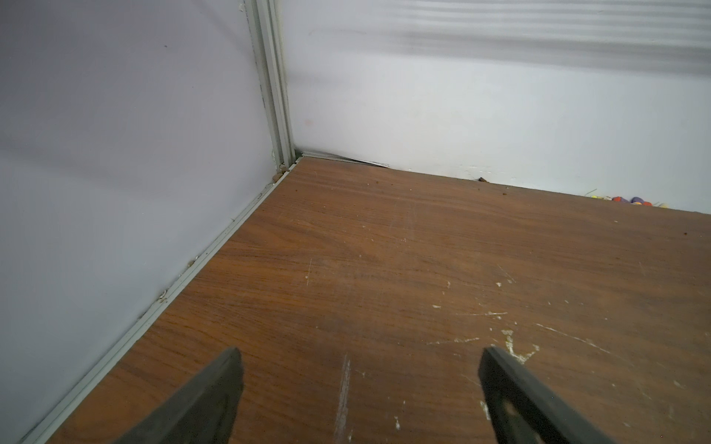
Point (x=320, y=341) is at a depth of 0.213 m.
The range from the camera to the wooden table at (x=384, y=250) is 0.295 m.
The real-world distance between point (x=416, y=54) and the wooden table at (x=384, y=250) is approximately 0.270 m.
Depth-wise, point (x=416, y=54) exceeds point (x=482, y=255) by 0.069 m.
Relative to the camera, point (x=337, y=95) sits at a depth of 0.416 m.
The vector from point (x=161, y=417) to point (x=322, y=186) has a length of 0.354 m.
